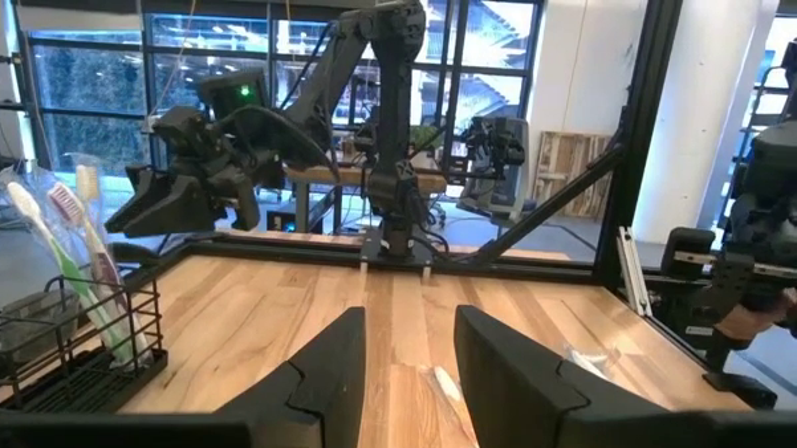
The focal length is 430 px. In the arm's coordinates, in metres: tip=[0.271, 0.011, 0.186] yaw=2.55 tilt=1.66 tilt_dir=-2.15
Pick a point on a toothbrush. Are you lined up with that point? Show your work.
Toothbrush: at (25, 204)
Going straight down, the gripper lands: below the image
Offset right in the image ≈ -0.286 m
Offset up in the image ≈ 0.227 m
Image right, in the arm's axes = (cos(yaw), sin(yaw)) = (cos(2.55), sin(2.55)) = (-0.830, 0.558)
Image up, in the arm's axes = (-sin(yaw), cos(yaw)) = (-0.558, -0.830)
Move = offset right * image right + offset up * image up = -0.286 * (-0.830, 0.558) + 0.227 * (-0.558, -0.830) = (0.111, -0.348) m
Goal = tip + move = (0.271, 0.011) + (0.111, -0.348) = (0.382, -0.337) m
Distance to move = sqrt(0.111^2 + (-0.348)^2) = 0.365 m
Lined up (within 0.02 m)? 0.365 >= 0.02, so no
